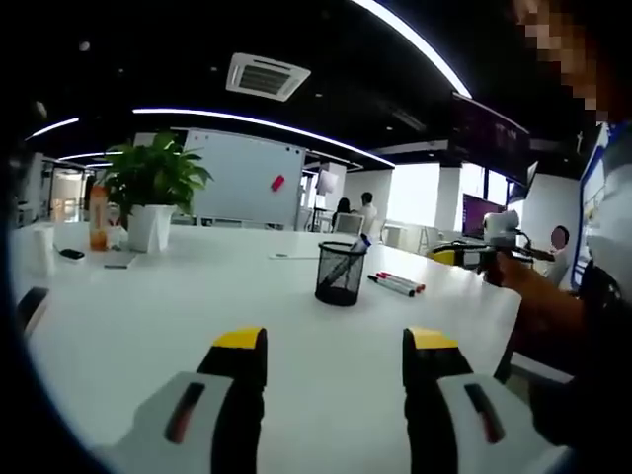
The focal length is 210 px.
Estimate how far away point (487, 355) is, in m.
0.202
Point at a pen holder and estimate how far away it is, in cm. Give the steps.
Pixel: (341, 264)
Edge pixels: (318, 270), (360, 277)
Apparent size = sqrt((360 - 318)^2 + (277 - 270)^2) = 43 px
Actual size ≈ 7.6 cm
Depth = focal length * actual size / apparent size = 210 * 7.6 / 43 = 37.1 cm
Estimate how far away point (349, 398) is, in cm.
15.1
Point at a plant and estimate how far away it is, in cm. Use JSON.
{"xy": [159, 173], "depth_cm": 35.7}
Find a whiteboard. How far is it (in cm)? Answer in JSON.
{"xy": [244, 165], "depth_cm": 127.4}
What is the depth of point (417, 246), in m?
4.373
